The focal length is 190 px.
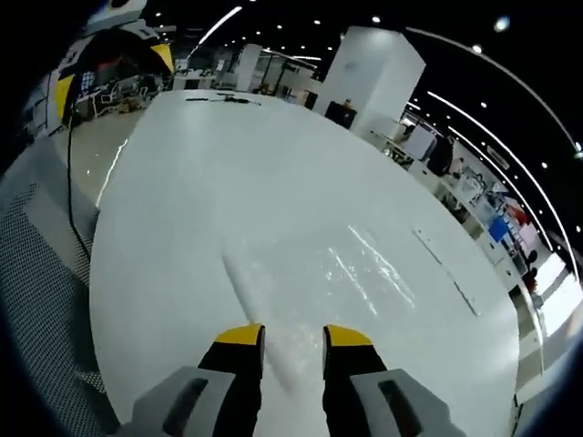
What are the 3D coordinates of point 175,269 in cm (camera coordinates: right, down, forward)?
(-12.3, 3.8, 17.5)

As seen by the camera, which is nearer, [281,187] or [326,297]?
[326,297]

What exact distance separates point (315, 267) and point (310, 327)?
0.262 ft

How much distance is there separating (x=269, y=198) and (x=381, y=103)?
8.968 ft

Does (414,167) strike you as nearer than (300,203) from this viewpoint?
No

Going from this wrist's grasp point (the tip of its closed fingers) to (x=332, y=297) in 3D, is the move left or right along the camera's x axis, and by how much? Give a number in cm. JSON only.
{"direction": "right", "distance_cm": 3.5}

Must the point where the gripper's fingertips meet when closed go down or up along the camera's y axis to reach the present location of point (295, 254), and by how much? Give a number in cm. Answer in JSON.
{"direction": "up", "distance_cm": 2.9}

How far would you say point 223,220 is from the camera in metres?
0.245

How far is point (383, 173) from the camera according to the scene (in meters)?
0.655

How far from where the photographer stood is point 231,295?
0.180m

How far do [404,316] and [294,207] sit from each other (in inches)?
9.47

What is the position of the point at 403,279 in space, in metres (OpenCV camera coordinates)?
(0.183, 0.076, 0.276)

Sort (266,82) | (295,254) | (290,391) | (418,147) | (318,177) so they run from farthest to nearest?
(266,82) > (418,147) > (318,177) > (295,254) > (290,391)

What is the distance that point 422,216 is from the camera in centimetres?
51.1

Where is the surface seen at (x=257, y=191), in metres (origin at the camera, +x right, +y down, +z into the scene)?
(-0.057, -0.070, 0.311)

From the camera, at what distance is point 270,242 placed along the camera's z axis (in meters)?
0.245

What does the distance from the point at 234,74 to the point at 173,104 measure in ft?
15.551

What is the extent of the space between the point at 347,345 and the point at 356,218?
11.95 inches

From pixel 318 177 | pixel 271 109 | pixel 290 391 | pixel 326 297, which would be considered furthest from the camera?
pixel 271 109

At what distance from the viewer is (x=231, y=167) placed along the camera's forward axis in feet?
1.119

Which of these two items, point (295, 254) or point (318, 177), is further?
point (318, 177)

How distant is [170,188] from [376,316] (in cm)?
34.6

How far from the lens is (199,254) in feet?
0.652

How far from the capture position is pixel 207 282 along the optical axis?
18.0cm

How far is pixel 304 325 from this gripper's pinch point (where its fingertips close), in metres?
0.066

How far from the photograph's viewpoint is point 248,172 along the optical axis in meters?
0.344

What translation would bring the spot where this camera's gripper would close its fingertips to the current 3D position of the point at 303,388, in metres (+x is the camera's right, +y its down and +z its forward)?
(-0.001, 0.085, 0.007)
